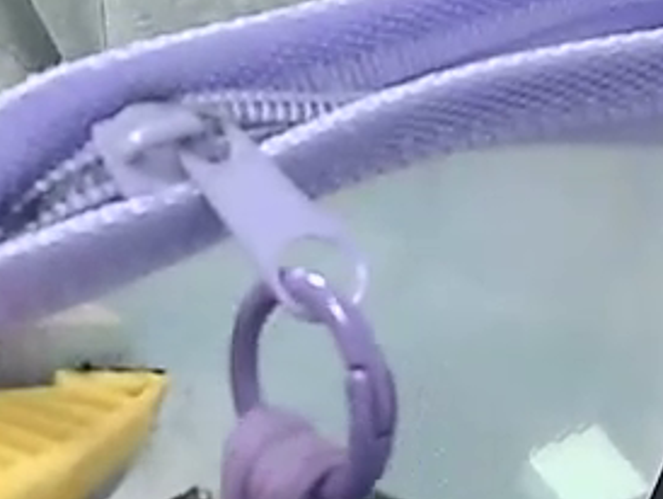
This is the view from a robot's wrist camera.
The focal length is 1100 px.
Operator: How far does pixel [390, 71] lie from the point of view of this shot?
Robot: 0.147 meters.
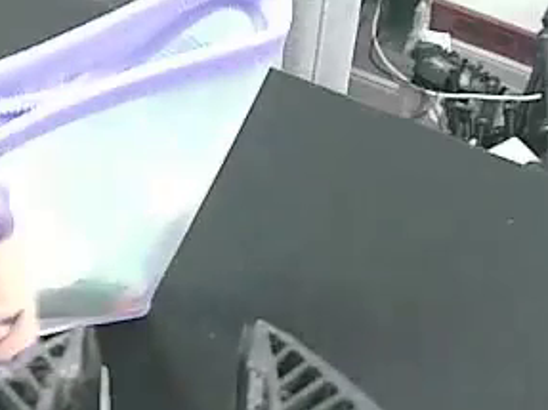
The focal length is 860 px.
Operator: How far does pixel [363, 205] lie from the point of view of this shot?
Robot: 0.469 meters.
